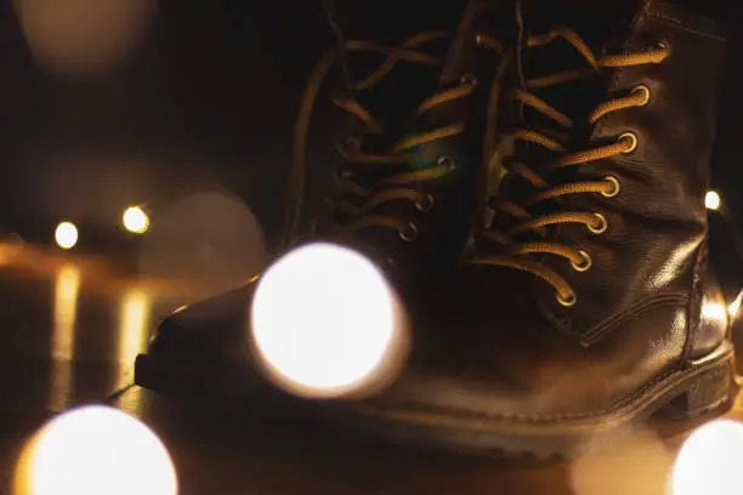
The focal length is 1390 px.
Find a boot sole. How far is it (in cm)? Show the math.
Position in the image: (554, 433)
Edges: (335, 422), (729, 393)
Size in pixels = sqrt((729 - 335)^2 + (422 - 393)^2) = 395 px
True size: about 22.2 cm
Depth = focal length * true size / size in pixels = 1390 * 22.2 / 395 = 78.1 cm
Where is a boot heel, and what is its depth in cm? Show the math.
Position in the image: (701, 394)
Edges: (664, 416), (730, 374)
Size in pixels = sqrt((730 - 664)^2 + (416 - 374)^2) = 78 px
True size: about 5.0 cm
Depth = focal length * true size / size in pixels = 1390 * 5.0 / 78 = 89.1 cm
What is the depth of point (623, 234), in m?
0.848
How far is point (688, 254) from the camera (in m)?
0.867
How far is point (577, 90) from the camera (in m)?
0.878
